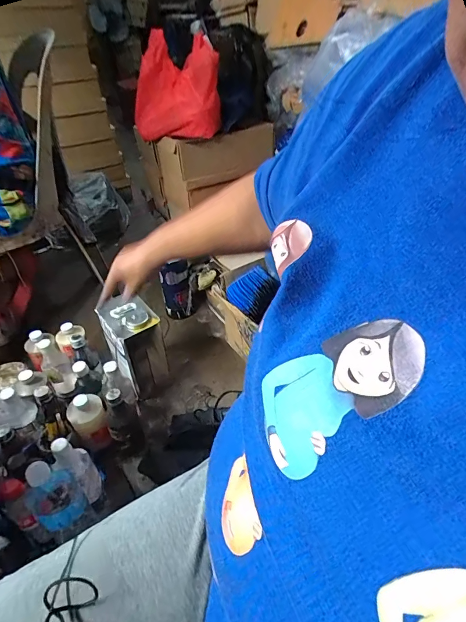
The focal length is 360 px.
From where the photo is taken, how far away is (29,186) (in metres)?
0.838

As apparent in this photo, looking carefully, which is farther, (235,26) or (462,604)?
(235,26)

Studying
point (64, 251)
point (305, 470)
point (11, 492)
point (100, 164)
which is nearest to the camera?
point (305, 470)

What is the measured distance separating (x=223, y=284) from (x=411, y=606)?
0.880 m

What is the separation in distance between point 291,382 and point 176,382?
2.824 feet

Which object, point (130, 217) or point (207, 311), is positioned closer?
point (207, 311)

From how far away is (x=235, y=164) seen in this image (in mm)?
1082

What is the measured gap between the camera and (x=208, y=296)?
115.6 centimetres

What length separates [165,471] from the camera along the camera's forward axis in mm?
763

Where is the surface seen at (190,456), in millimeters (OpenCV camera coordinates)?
(-93, 320, 798)

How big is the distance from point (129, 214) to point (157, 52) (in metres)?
0.819

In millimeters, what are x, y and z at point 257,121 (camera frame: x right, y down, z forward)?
(71, -559, 1069)

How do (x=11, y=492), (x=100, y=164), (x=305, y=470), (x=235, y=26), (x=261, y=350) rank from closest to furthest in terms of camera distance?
(x=305, y=470), (x=261, y=350), (x=11, y=492), (x=235, y=26), (x=100, y=164)

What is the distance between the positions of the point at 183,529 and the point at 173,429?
58.9 centimetres

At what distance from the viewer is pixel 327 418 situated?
0.163 metres

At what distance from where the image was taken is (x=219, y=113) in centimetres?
100.0

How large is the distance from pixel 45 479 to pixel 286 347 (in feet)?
1.786

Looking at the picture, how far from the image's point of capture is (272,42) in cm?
89.1

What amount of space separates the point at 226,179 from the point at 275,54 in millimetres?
345

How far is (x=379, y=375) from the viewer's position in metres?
0.163

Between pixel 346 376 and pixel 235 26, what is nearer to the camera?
pixel 346 376

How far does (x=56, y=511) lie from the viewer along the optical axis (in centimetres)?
58.1

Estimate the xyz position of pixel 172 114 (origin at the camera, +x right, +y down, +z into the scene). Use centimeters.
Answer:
(-16.5, -53.5, 98.6)
